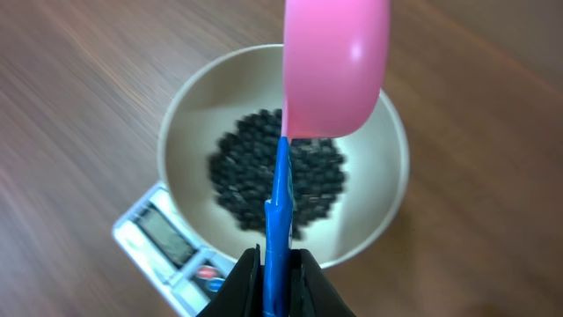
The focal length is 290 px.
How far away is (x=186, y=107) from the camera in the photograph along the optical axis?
0.695ft

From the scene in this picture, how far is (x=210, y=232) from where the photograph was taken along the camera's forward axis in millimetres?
193

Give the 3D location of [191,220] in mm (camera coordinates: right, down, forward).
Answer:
(-56, 40, 183)

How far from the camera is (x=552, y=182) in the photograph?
11.89 inches

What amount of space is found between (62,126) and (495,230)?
46.3 cm

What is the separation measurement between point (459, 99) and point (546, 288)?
20.7 centimetres

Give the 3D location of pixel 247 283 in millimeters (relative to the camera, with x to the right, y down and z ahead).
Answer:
(-7, 31, 69)

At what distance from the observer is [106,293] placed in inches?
9.85

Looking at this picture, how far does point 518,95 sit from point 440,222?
198 mm

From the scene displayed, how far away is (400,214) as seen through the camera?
0.284 meters

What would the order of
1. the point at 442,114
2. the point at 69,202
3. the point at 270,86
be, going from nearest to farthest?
the point at 270,86 → the point at 69,202 → the point at 442,114

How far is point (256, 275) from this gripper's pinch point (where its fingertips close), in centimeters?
1.9

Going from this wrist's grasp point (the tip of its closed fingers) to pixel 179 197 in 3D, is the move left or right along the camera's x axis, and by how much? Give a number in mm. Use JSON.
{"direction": "left", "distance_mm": 66}

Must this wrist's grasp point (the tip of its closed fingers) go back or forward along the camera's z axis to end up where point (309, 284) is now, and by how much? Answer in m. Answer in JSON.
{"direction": "back", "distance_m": 0.027}

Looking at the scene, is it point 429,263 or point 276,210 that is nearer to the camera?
point 276,210

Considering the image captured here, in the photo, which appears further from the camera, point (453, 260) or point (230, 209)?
point (453, 260)

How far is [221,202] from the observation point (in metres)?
0.235

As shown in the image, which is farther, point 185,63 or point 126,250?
point 185,63

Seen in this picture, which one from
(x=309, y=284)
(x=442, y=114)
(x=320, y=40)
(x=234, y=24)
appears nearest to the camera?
(x=309, y=284)

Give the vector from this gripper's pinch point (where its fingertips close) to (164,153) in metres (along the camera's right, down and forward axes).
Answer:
(-0.076, -0.038, 0.096)

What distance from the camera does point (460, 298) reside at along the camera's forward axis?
0.850ft

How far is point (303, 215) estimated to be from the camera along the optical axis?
23.8 centimetres

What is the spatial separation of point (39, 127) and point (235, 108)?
0.224 m

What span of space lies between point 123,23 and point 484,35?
1.535 feet

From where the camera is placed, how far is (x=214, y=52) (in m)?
0.347

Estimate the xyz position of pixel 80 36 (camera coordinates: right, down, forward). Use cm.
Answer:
(-24.5, -15.0, 34.9)

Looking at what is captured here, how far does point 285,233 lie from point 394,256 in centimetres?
23.1
